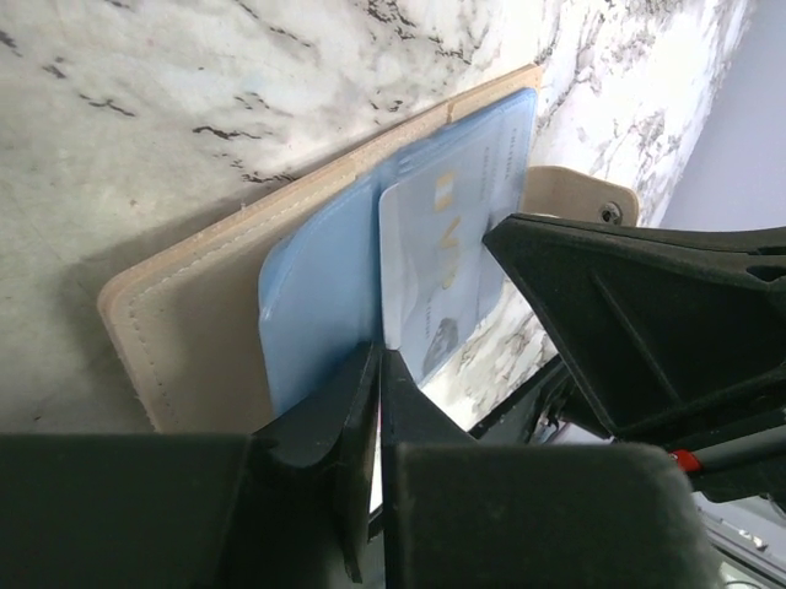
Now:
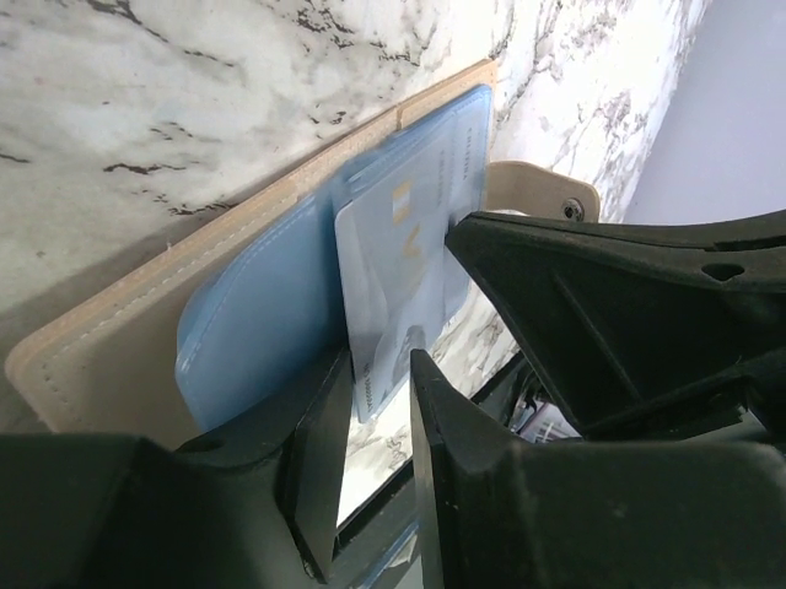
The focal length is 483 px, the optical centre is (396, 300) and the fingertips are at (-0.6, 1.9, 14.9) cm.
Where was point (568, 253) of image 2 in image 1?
[609, 253]
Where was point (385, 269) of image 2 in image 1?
[422, 255]
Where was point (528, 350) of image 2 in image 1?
[564, 350]
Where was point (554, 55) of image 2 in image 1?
[594, 67]
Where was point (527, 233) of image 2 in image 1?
[568, 233]
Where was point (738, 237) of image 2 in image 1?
[780, 243]
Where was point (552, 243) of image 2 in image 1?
[593, 243]
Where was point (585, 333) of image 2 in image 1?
[621, 330]
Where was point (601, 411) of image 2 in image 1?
[637, 413]
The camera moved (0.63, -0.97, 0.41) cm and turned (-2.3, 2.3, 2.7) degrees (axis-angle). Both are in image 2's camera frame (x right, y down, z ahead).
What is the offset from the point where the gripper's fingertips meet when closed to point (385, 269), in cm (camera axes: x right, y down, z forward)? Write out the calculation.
In image 1: (422, 255)
Lens distortion: small
Without the rotation = (422, 255) rotated by (2.3, -2.3, -2.7) degrees = (400, 235)
Disparity in y = 235 - 269 = -34 px
Pixels from centre = 235 - 300 = -65 px
Depth = (focal length * move down - pixels from centre * move ahead) / disparity = (483 * (-0.97) - (-65) * 0.41) / (-34) = (-468.51 - (-26.65)) / (-34) = -441.86 / (-34) = 13.0 cm
Right of the camera = (x - centre x) * depth / focal length = (385 - 396) * 13.0 / 483 = -0.3 cm
Down from the camera = (y - centre y) * depth / focal length = (269 - 300) * 13.0 / 483 = -0.8 cm
From the fingertips = (right, down, depth) - fingertips = (-0.3, -0.8, 13.0) - (-0.6, 1.9, 14.9) = (0.3, -2.7, -1.9) cm
Between the fingers? no
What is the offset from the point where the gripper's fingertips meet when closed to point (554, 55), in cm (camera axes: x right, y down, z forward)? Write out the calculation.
In image 1: (594, 67)
Lens distortion: small
Without the rotation = (594, 67) rotated by (2.3, -2.3, -2.7) degrees = (564, 38)
Disparity in y = 38 - 55 = -17 px
Pixels from centre = 38 - 300 = -262 px
Depth = (focal length * move down - pixels from centre * move ahead) / disparity = (483 * (-0.97) - (-262) * 0.41) / (-17) = (-468.51 - (-107.42)) / (-17) = -361.09 / (-17) = 21.2 cm
Right of the camera: about 7.1 cm
Down from the camera: about -10.8 cm
From the fingertips = (right, down, depth) - fingertips = (7.1, -10.8, 21.2) - (-0.6, 1.9, 14.9) = (7.7, -12.7, 6.3) cm
Between the fingers? no
